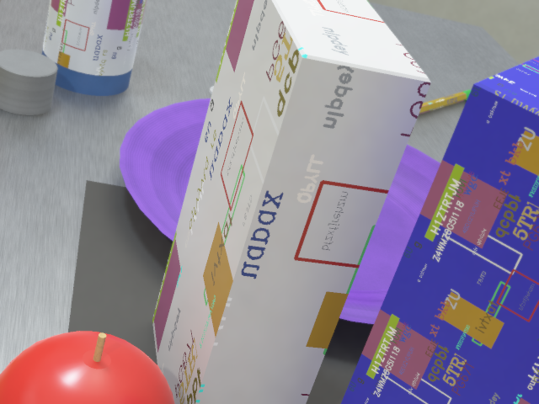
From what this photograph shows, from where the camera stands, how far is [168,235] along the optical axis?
439mm

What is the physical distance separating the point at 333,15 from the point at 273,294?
0.306 feet

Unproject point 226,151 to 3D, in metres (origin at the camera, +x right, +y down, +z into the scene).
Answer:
(-0.015, -0.018, 0.321)

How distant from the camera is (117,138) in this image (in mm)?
559

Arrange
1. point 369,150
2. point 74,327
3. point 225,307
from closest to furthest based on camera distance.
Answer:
point 369,150 < point 225,307 < point 74,327

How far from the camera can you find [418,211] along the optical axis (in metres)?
0.569

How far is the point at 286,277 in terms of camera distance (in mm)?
293

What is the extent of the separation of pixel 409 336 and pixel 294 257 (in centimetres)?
4.5

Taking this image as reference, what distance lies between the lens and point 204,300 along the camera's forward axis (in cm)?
32.3

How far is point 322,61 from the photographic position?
0.833ft

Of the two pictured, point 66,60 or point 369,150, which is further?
point 66,60

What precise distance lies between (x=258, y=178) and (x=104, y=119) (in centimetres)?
31.9

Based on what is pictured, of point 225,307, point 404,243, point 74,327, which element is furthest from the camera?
point 404,243

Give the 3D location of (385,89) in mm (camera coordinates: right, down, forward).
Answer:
(34, -33, 262)

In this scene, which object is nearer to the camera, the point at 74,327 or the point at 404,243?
the point at 74,327

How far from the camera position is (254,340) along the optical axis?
0.305 metres

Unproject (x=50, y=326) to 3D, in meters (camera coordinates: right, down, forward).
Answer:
(-0.096, 0.054, 0.393)

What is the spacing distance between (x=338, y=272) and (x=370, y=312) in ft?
0.484

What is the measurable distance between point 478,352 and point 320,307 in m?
0.062

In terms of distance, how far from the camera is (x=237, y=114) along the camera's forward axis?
12.34 inches

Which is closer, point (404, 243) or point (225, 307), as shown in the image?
point (225, 307)

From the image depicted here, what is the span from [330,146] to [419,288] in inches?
1.95

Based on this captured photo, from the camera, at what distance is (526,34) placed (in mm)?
3225
